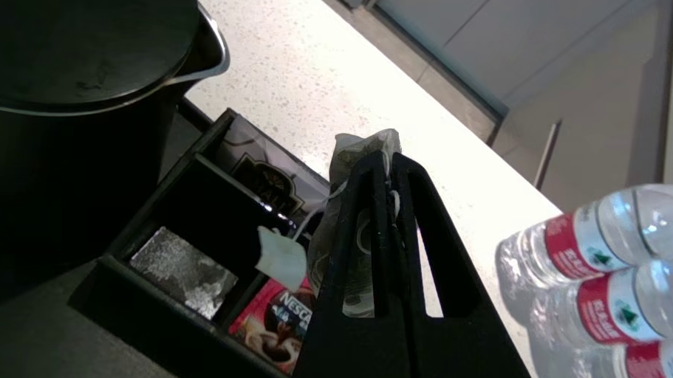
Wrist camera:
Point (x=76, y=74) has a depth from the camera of 19 centimetres.
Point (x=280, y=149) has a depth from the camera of 32 centimetres.
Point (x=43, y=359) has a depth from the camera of 30 centimetres.
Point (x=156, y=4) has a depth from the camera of 22 centimetres.
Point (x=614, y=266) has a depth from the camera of 41 centimetres.
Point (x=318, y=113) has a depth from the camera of 48 centimetres.
